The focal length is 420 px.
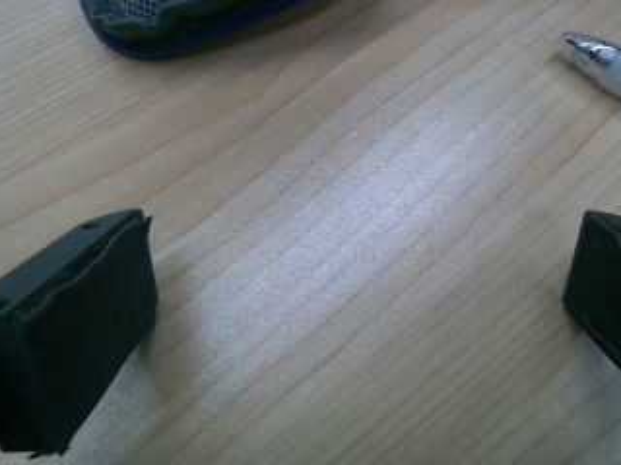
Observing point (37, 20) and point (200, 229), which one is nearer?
point (200, 229)

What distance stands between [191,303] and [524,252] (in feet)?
0.262

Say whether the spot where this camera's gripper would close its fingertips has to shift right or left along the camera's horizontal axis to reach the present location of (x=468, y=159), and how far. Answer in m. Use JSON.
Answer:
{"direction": "right", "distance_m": 0.026}

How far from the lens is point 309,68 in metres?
0.123

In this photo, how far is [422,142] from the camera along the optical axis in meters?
0.112

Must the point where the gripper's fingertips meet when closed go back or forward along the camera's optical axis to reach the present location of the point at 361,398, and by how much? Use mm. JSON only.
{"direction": "back", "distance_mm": 22}

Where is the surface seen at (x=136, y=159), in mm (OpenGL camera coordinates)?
(-45, 19, -113)

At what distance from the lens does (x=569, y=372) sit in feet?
0.290

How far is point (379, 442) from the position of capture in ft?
0.279

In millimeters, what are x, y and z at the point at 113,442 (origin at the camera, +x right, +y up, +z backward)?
(-40, -43, -87)

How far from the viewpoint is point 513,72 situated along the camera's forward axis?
121mm

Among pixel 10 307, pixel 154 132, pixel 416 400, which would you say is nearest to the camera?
pixel 10 307

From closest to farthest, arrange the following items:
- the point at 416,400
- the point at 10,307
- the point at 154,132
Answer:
the point at 10,307 → the point at 416,400 → the point at 154,132

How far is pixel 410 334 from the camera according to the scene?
93 millimetres

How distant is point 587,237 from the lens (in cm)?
7.6

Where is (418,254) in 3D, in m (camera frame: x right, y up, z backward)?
(0.026, -0.005, -0.100)

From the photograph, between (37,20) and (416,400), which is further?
(37,20)

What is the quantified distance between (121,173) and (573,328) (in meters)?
0.116

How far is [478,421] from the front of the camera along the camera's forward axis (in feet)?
0.281

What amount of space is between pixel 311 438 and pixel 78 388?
1.77 inches

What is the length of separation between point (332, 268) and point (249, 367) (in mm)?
29

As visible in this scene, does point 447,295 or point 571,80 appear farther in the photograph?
point 571,80

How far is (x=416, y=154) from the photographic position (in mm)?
111

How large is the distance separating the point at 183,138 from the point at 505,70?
9.5 cm

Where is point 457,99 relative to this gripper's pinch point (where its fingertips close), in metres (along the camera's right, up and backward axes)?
(0.026, 0.040, -0.006)

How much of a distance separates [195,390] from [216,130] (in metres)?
0.066

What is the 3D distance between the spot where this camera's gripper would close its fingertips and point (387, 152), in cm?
2.4
